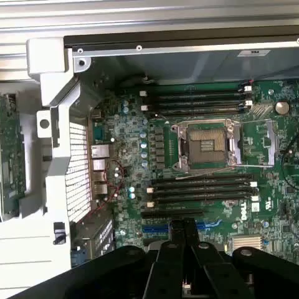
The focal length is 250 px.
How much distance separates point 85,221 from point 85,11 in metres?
0.309

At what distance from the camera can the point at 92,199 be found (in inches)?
12.93

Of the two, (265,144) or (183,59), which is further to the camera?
(265,144)

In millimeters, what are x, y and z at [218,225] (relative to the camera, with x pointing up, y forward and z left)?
(-111, 354, -101)

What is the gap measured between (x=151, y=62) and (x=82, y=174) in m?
0.152

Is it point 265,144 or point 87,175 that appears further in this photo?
point 265,144

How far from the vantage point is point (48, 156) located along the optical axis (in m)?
0.386

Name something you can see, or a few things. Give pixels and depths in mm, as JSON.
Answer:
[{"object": "narrow green strip", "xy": [10, 152], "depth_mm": 329}]

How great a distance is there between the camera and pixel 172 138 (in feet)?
1.168

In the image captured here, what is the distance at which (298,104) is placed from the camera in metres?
0.345

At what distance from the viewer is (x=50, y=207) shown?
0.213 meters

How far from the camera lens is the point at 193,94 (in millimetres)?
352

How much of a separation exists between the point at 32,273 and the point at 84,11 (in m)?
0.411

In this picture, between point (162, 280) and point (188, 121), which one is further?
point (188, 121)

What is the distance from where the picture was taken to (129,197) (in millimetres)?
360

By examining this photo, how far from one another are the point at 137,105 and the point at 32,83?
0.169 metres

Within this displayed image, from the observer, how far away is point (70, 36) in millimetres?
211

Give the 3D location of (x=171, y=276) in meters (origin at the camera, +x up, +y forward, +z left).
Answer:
(-0.042, 0.080, -0.007)
